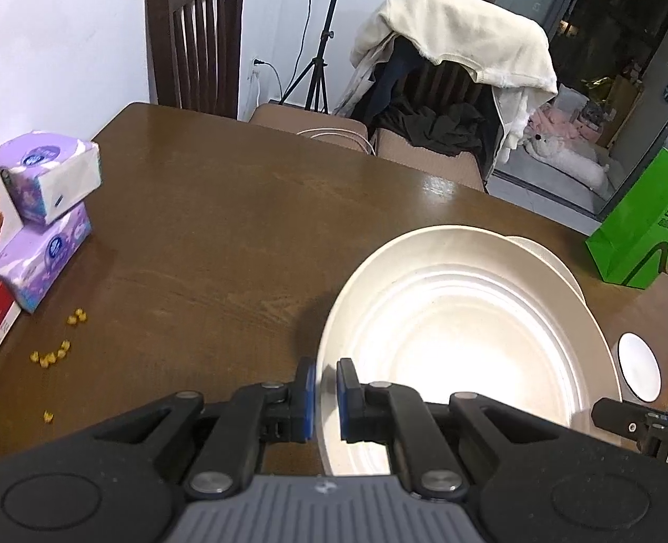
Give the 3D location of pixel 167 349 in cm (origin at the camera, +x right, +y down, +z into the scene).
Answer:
(-17.2, 8.1, 37.8)

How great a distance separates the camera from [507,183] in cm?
218.6

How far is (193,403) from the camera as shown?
86mm

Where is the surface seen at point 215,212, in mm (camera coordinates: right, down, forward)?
(-157, -78, 505)

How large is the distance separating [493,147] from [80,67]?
1.302 m

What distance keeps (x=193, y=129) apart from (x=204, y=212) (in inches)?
8.12

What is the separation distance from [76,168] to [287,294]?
0.283 metres

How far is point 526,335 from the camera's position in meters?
0.217

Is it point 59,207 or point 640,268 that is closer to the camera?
point 59,207

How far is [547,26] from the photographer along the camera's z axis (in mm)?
1448

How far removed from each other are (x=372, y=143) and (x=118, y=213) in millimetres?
978

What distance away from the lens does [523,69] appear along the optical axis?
107.0cm

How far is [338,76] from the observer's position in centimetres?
163.8

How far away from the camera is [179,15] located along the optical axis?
2.064 feet

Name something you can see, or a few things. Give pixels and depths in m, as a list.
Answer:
- green bag (650, 231): 0.535 m
- white bowl (639, 366): 0.470 m
- wooden table (224, 237): 0.485 m

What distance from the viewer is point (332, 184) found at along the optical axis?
0.595m

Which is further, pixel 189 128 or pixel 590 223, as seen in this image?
pixel 590 223
